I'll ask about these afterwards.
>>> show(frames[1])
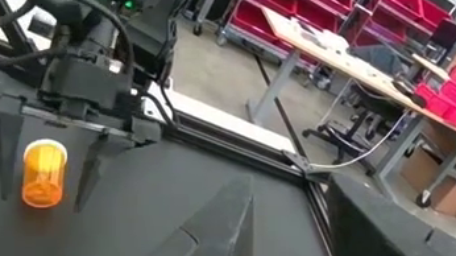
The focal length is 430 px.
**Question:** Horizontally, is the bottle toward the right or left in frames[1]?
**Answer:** left

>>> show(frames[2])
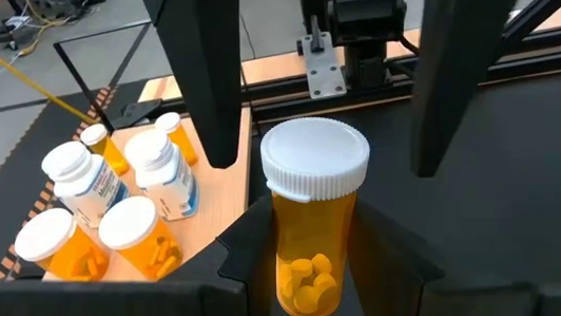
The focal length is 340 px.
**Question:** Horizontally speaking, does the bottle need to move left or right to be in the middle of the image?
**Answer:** right

